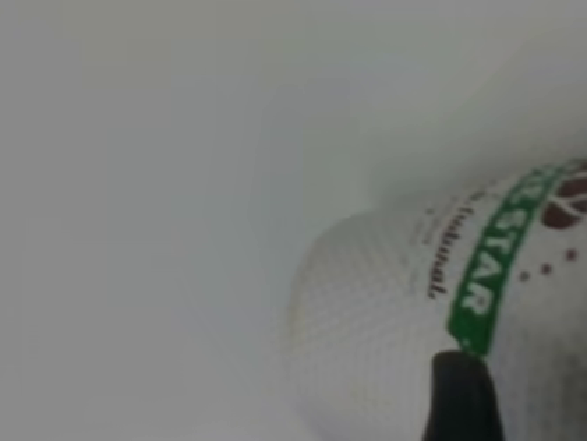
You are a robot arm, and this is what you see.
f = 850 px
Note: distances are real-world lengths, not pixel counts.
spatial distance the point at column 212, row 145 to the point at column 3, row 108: 12 centimeters
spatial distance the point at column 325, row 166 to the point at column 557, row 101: 8 centimeters
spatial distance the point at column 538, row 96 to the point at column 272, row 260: 11 centimeters
